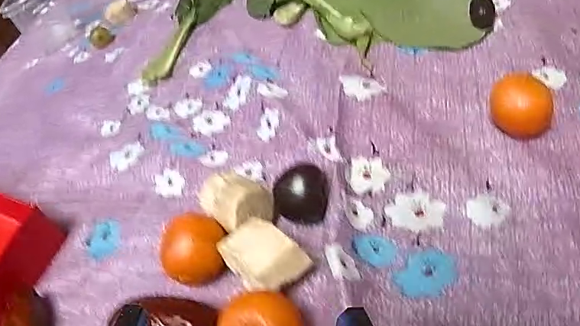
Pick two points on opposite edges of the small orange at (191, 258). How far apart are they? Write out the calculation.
True size ≈ 3.3 cm
Opposite edges: (191, 285), (193, 213)
Size in the image = √((193 − 191)² + (285 − 213)²) = 72 px
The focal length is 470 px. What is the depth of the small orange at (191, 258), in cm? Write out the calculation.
Depth = focal length × true size / size in the image = 470 × 3.3 / 72 = 21.5 cm
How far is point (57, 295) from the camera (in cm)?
25.3
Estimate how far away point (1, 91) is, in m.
0.504
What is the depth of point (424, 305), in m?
0.177
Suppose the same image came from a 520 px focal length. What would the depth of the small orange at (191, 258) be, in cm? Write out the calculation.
Depth = focal length × true size / size in the image = 520 × 3.3 / 72 = 23.8 cm
